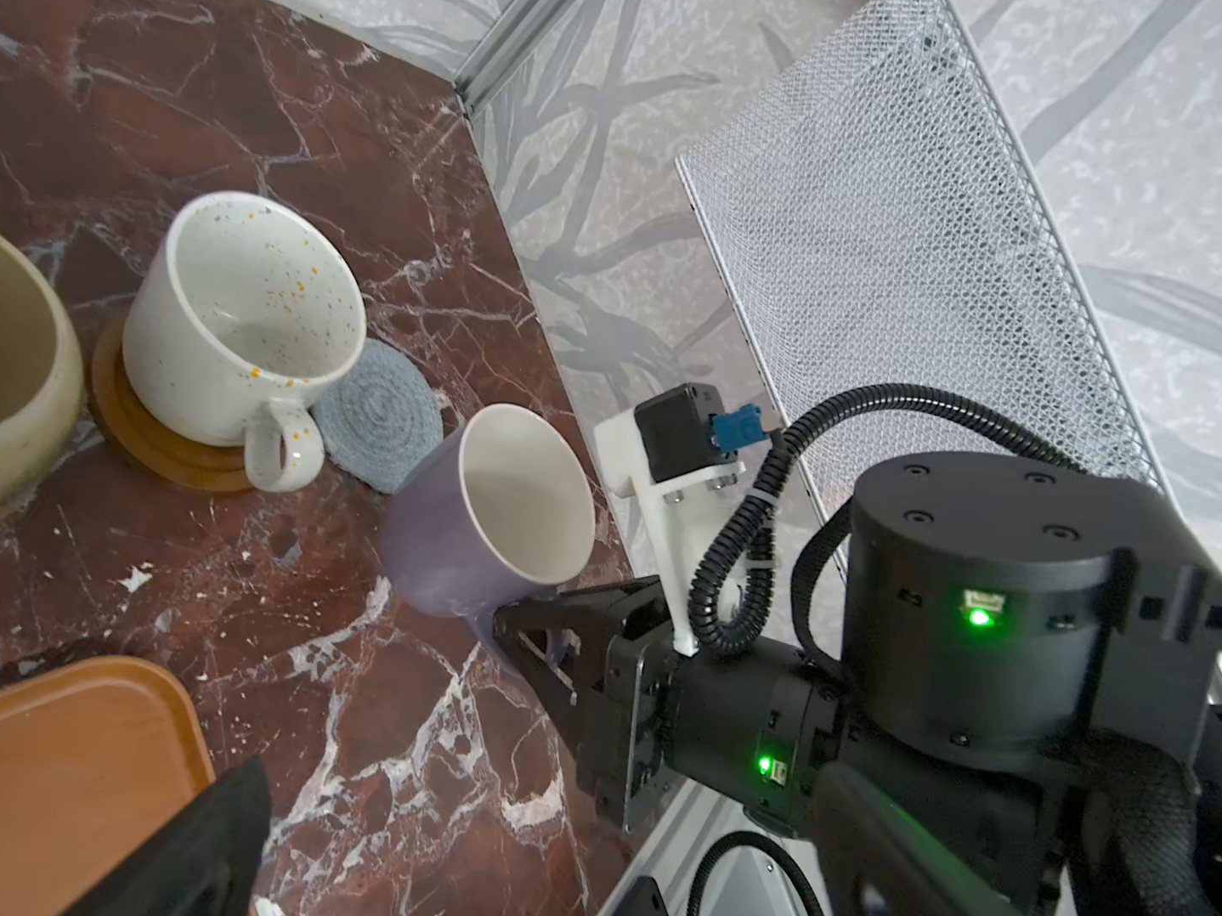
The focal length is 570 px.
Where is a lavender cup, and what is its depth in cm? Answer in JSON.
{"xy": [469, 554], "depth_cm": 25.5}
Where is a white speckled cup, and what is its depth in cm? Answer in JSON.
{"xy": [265, 268], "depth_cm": 30.4}
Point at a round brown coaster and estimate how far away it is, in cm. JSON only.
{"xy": [186, 462], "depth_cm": 29.9}
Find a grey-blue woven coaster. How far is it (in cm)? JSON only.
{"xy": [379, 420], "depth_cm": 40.3}
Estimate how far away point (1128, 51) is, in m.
0.38
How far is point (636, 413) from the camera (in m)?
0.22
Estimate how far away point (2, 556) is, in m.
0.25
